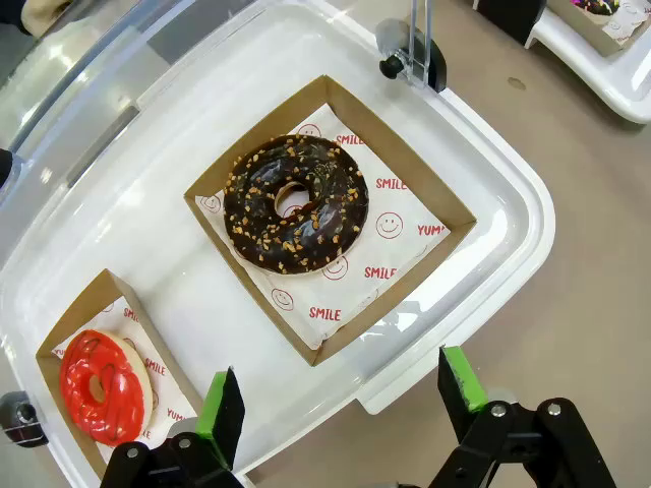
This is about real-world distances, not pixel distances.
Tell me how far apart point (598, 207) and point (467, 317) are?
144mm

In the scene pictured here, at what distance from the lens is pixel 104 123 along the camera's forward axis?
0.259 m

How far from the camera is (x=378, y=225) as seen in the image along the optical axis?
24.2 cm

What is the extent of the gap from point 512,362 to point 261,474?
7.78 inches

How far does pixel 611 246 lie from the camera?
218 millimetres

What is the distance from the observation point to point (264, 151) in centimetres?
23.0

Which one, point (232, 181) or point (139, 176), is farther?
point (139, 176)

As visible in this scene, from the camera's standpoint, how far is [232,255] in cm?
22.9

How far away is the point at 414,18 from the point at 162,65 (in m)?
0.207

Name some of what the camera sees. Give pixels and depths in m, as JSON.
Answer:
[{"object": "red-glazed donut", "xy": [98, 387], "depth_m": 0.234}]

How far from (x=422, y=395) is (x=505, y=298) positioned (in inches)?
3.36

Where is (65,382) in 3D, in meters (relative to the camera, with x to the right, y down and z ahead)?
(-0.208, 0.108, 0.230)

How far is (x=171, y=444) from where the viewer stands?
0.290ft

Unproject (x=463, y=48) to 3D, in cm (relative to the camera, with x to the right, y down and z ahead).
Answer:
(11.5, -16.6, 25.9)

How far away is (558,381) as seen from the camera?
213 mm

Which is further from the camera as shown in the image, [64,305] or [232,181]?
[64,305]

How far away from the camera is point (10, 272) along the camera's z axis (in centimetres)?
28.3
